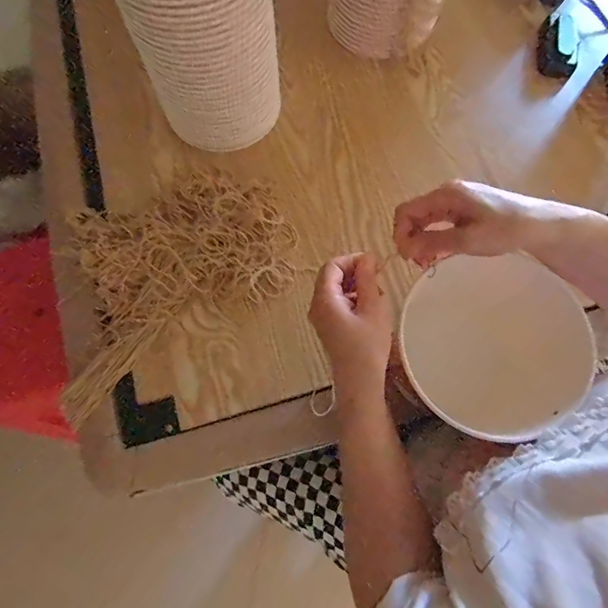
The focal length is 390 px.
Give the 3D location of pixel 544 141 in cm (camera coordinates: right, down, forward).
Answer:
(34.5, -23.2, 56.1)

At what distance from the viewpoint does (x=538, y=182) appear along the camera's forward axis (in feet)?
1.778

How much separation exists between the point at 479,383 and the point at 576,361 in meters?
0.104

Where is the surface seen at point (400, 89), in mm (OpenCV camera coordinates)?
(140, -312, 571)

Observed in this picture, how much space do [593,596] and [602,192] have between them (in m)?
0.522

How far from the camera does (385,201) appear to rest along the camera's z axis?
52.0 centimetres

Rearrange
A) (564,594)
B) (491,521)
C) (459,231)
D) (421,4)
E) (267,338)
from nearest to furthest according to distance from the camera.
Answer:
1. (564,594)
2. (491,521)
3. (459,231)
4. (267,338)
5. (421,4)

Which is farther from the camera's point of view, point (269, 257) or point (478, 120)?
point (478, 120)

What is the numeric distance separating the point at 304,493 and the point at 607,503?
1.313 ft

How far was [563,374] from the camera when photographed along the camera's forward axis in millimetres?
442

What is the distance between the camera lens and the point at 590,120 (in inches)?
22.24

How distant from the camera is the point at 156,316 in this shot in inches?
18.29

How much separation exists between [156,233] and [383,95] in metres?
0.376

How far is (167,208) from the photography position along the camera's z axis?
19.67 inches

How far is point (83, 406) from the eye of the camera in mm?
442

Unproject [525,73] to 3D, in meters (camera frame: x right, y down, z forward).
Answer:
(0.331, -0.344, 0.585)

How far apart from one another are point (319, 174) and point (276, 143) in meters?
0.078

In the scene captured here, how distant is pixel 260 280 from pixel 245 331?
2.53 inches

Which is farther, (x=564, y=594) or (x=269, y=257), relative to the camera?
(x=269, y=257)

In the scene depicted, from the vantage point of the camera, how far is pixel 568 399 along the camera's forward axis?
438 millimetres

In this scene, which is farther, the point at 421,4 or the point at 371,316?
the point at 421,4

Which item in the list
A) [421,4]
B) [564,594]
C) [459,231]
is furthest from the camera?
[421,4]

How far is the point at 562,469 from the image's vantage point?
26.4 cm
